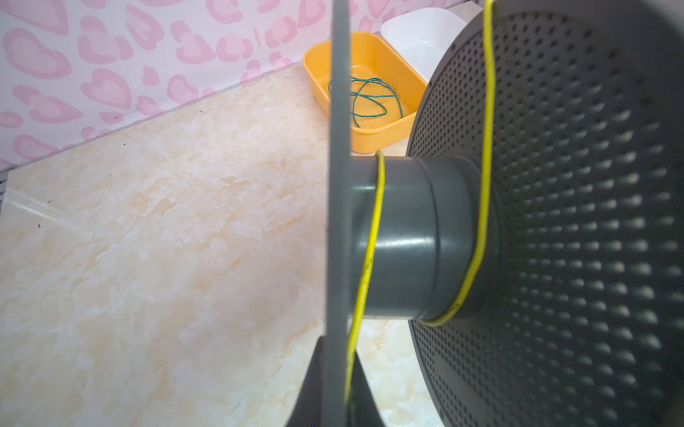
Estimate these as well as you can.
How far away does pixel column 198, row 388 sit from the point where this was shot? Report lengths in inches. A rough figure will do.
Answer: Depth: 11 inches.
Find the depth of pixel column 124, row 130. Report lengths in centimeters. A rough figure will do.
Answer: That's 49 centimeters.
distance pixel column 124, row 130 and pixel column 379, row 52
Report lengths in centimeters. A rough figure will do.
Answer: Roughly 54 centimeters in a straight line.
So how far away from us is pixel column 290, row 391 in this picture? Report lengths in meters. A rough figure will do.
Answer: Somewhere near 0.28 meters.
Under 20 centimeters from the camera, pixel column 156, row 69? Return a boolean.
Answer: False
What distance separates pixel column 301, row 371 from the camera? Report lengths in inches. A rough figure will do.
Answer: It's about 11 inches away.
